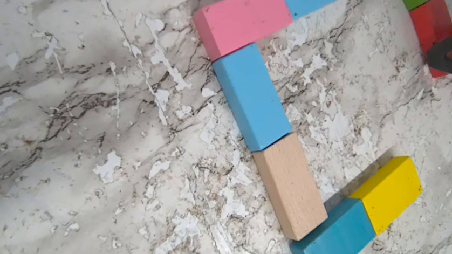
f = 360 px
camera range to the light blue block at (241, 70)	223 millimetres
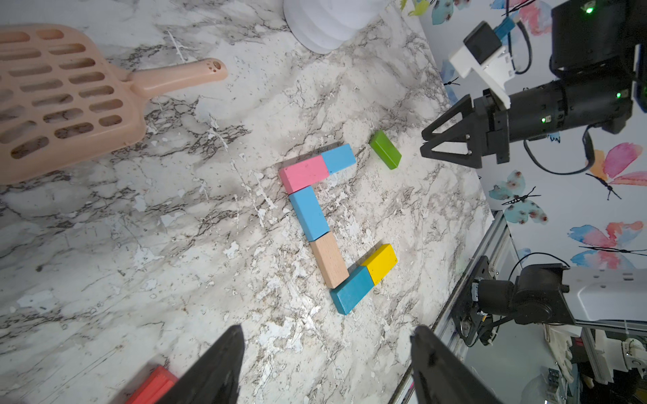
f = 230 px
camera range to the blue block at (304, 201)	271 millimetres
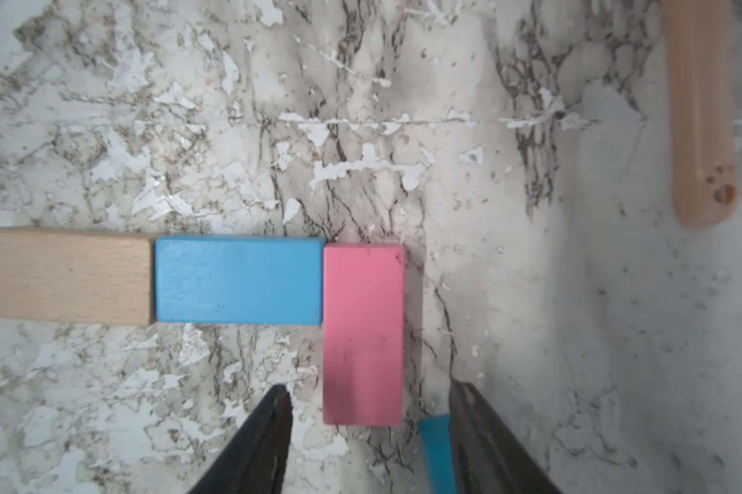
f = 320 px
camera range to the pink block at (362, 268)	110 millimetres
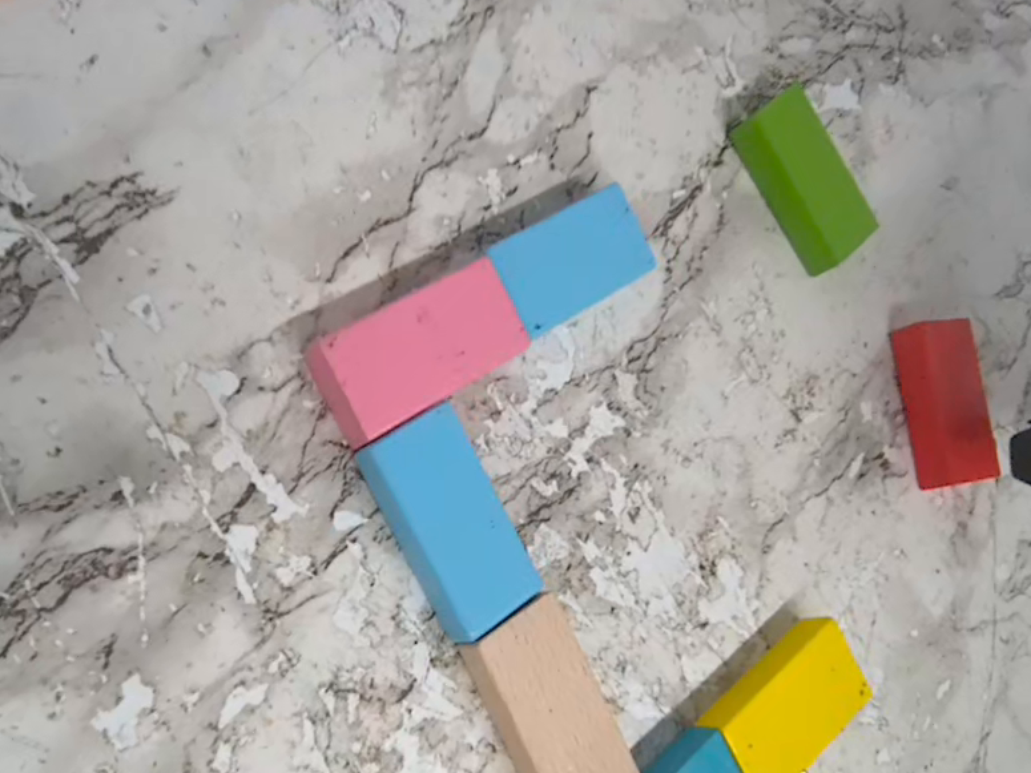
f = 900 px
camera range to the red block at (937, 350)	343 millimetres
